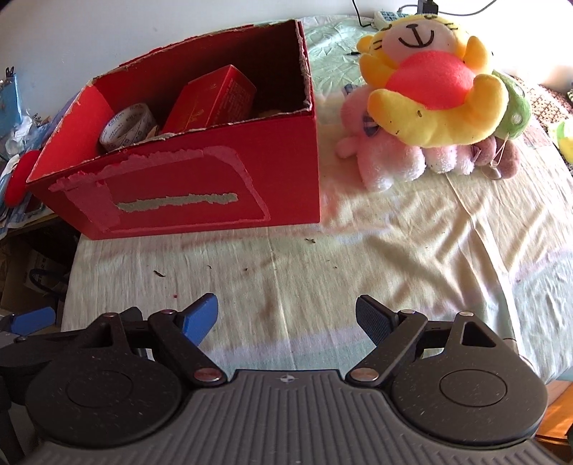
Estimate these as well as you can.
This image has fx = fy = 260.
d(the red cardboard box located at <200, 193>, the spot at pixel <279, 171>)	68 mm.
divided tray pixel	Not visible.
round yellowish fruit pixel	Not in the image.
